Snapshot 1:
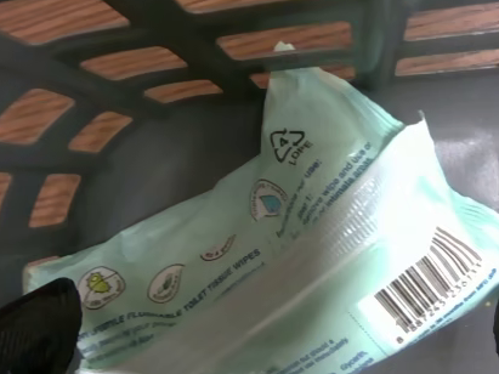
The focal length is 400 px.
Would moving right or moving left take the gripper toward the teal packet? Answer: right
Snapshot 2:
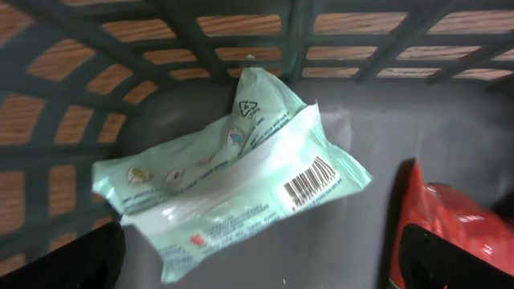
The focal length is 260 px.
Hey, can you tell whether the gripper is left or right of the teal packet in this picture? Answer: right
